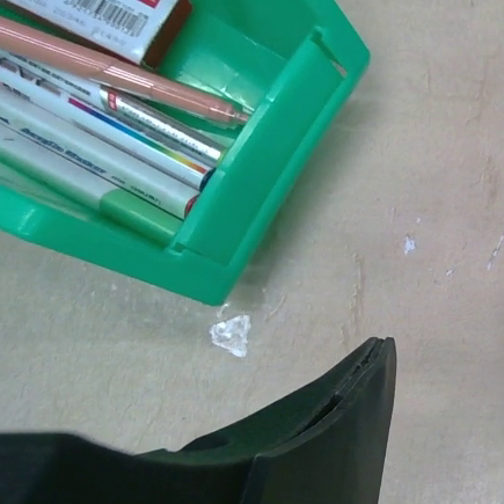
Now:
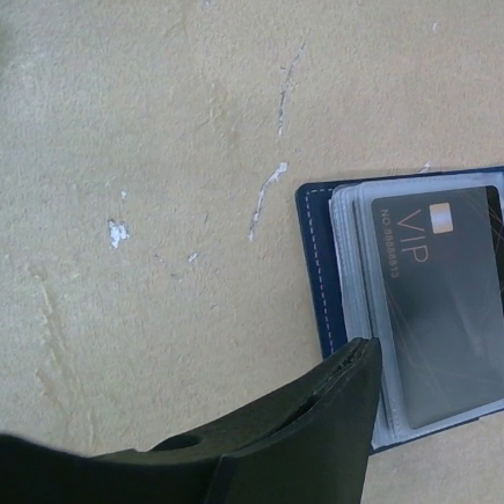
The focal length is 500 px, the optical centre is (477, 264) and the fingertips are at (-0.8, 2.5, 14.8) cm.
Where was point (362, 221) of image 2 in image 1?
out of view
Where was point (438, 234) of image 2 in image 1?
out of view
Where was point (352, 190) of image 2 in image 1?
out of view
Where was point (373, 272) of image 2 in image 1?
out of view
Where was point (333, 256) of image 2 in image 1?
out of view
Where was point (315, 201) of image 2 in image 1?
out of view
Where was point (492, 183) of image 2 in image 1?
out of view
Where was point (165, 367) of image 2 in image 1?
[414, 345]
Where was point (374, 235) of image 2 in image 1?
out of view
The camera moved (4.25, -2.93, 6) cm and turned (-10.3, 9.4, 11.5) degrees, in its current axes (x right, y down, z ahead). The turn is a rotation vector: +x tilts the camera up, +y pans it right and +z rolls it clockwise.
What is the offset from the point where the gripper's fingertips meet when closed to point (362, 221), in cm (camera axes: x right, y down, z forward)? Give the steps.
Match in image 1: out of view, so can't triangulate
Estimated depth ≈ 17.6 cm
Right of the camera = (x − centre x) × depth ÷ focal length = (362 − 477) × 17.6 ÷ 500 = -4.0 cm
Down from the camera = (y − centre y) × depth ÷ focal length = (221 − 264) × 17.6 ÷ 500 = -1.5 cm
From the fingertips = (right, down, depth) − fingertips = (-4.0, -1.5, 17.6) − (-0.8, 2.5, 14.8) = (-3.2, -4.0, 2.8) cm
Between the fingers? no
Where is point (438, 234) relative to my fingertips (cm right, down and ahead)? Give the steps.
Match in image 1: out of view, so can't triangulate
Estimated depth ≈ 18.9 cm
Right of the camera = (x − centre x) × depth ÷ focal length = (438 − 477) × 18.9 ÷ 500 = -1.5 cm
Down from the camera = (y − centre y) × depth ÷ focal length = (234 − 264) × 18.9 ÷ 500 = -1.1 cm
From the fingertips = (right, down, depth) − fingertips = (-1.5, -1.1, 18.9) − (-0.8, 2.5, 14.8) = (-0.7, -3.6, 4.1) cm
Between the fingers? no
